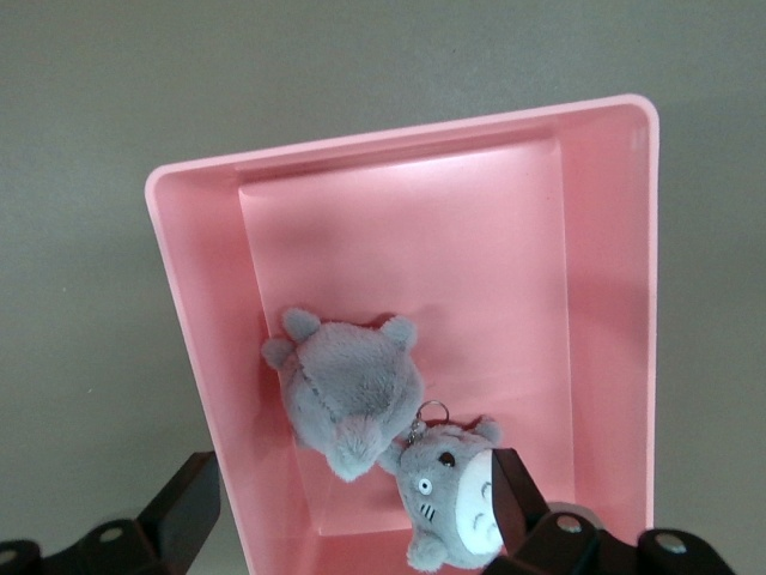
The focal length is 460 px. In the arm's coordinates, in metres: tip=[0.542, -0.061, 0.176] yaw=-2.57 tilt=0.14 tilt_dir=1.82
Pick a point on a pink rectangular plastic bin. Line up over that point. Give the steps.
Pink rectangular plastic bin: pixel (500, 230)
Where the gripper would land: (379, 311)
Error right in the picture ≈ 0.084 m
Error up in the picture ≈ 0.058 m
Picture right, in the arm's axes = (cos(yaw), sin(yaw)) = (cos(-2.57), sin(-2.57)) = (-0.841, -0.541)
Picture up, in the arm's axes = (-sin(yaw), cos(yaw)) = (0.541, -0.841)
Move = error right * picture right + error up * picture up = 0.084 * (-0.841, -0.541) + 0.058 * (0.541, -0.841) = (-0.039, -0.094) m
Target = tip + move = (0.542, -0.061) + (-0.039, -0.094) = (0.503, -0.155) m
Length of the move = sqrt((-0.039)^2 + (-0.094)^2) = 0.102 m
Lined up already (within 0.02 m)? 0.102 >= 0.02, so no
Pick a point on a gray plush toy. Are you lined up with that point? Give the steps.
Gray plush toy: pixel (352, 383)
Where the gripper would land: (379, 311)
Error right in the picture ≈ -0.013 m
Error up in the picture ≈ -0.026 m
Picture right, in the arm's axes = (cos(yaw), sin(yaw)) = (cos(-2.57), sin(-2.57)) = (-0.841, -0.541)
Picture up, in the arm's axes = (-sin(yaw), cos(yaw)) = (0.541, -0.841)
Move = error right * picture right + error up * picture up = -0.013 * (-0.841, -0.541) + (-0.026) * (0.541, -0.841) = (-0.003, 0.029) m
Target = tip + move = (0.542, -0.061) + (-0.003, 0.029) = (0.539, -0.032) m
Length of the move = sqrt((-0.003)^2 + 0.029^2) = 0.029 m
Lined up (within 0.02 m)? 0.029 >= 0.02, so no
